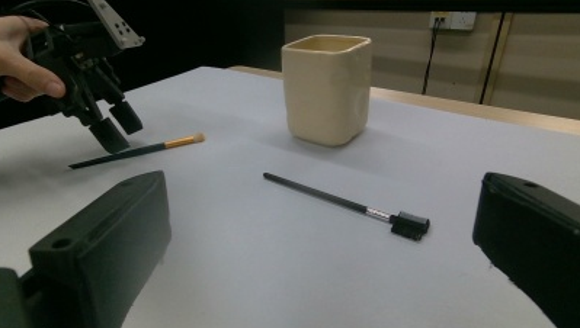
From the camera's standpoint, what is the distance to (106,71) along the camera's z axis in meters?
0.375

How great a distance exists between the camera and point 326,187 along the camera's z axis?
0.997 ft

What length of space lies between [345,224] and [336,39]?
23.0 cm

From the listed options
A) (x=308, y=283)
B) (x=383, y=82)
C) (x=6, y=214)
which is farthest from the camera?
(x=383, y=82)

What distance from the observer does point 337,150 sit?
364 millimetres

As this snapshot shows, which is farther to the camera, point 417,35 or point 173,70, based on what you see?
point 417,35

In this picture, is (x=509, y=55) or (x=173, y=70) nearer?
(x=173, y=70)

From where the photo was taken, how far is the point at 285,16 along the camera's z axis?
173.7 centimetres

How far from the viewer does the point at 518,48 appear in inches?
48.05

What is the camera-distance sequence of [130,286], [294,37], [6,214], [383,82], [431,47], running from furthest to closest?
[294,37] > [383,82] > [431,47] > [6,214] > [130,286]

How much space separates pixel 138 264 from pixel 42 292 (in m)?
0.021

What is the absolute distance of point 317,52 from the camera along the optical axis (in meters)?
0.311

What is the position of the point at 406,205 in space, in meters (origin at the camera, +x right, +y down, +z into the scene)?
(0.101, 0.036, 0.274)

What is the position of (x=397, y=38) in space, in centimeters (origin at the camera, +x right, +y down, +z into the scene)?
(49.7, -58.1, 144.3)

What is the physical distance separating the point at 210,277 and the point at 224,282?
1.2 centimetres

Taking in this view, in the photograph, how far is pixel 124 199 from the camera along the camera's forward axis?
7.2 cm

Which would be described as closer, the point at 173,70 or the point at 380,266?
the point at 380,266

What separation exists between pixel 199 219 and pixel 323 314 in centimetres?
13.7

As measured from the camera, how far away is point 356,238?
0.246 meters

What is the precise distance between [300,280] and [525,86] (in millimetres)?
1463

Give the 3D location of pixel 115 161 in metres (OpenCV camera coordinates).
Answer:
(-0.209, -0.003, 0.378)

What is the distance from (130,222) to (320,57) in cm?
27.7

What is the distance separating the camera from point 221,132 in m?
0.424
